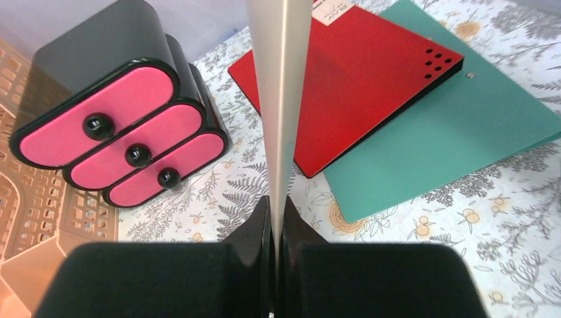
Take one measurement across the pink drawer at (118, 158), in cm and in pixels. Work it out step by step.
Physical span ~ 18.3 cm
Edges: (75, 185), (198, 110)
Span in the image = sqrt((198 - 75)**2 + (185 - 110)**2) = 144 px
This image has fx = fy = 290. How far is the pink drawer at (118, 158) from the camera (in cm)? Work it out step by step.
Distance from the camera = focal length * physical span / span in the image = 290 * 18.3 / 144 = 36.9 cm
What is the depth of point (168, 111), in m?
0.337
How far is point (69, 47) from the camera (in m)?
0.365
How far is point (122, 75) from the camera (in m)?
0.289
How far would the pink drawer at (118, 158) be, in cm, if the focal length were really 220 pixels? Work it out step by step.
Distance from the camera = focal length * physical span / span in the image = 220 * 18.3 / 144 = 28.0 cm
